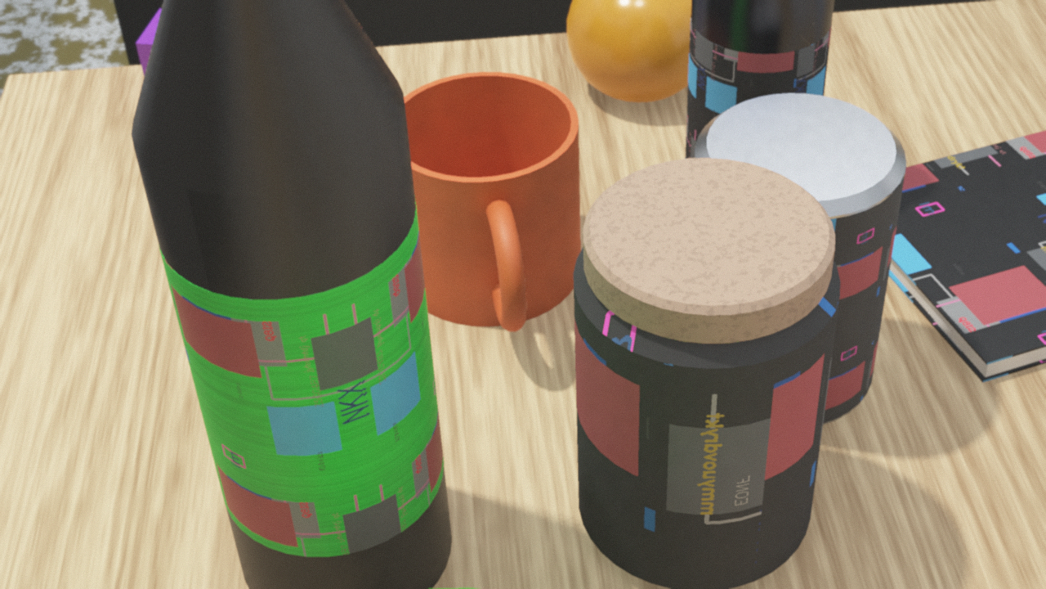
The mug located at [496, 208] sits 57 cm from the camera.
The z-distance from the camera to point [233, 489] is 47 cm.
Comparing how far point [13, 132] and the jar located at [702, 370] are from the camera, the nearer is the jar located at [702, 370].
The distance between the camera and point [194, 477] comes out to 56 cm.
Looking through the camera, point [153, 498] is about 55 cm away.
